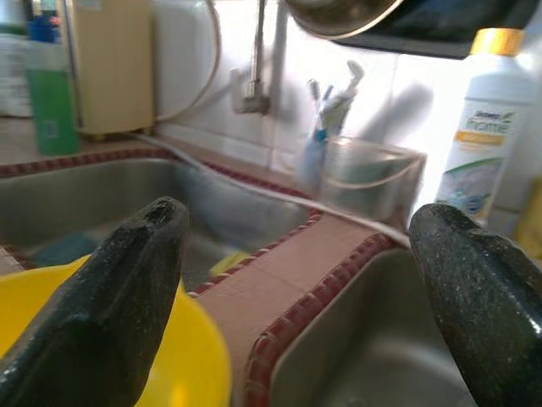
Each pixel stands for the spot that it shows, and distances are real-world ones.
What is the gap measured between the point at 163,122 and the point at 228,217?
1.046ft

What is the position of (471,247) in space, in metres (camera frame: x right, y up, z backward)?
(0.043, -0.010, -0.073)

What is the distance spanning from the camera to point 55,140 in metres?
0.56

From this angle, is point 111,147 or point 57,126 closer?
point 57,126

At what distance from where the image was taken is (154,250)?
0.238ft

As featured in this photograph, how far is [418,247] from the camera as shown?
3.69 inches

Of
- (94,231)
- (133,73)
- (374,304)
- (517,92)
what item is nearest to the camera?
(517,92)

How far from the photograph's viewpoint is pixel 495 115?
1.108ft

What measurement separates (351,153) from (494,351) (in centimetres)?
35.2

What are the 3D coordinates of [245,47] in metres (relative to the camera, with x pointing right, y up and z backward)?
(-0.045, 0.268, -0.597)

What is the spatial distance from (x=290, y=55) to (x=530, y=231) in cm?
41.5

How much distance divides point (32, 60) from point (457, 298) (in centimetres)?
64.7

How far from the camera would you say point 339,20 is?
0.44 metres

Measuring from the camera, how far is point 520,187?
413 mm

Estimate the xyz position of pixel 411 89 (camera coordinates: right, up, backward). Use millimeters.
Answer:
(192, 150, -462)

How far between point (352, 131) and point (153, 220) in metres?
0.48

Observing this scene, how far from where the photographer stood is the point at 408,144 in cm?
48.0

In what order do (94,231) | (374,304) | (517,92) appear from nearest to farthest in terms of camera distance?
(517,92), (374,304), (94,231)

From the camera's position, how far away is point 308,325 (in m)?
0.27

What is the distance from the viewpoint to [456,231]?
0.08 metres

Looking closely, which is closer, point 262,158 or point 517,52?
point 517,52

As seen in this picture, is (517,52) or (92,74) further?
(92,74)

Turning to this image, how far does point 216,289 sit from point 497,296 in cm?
24.5
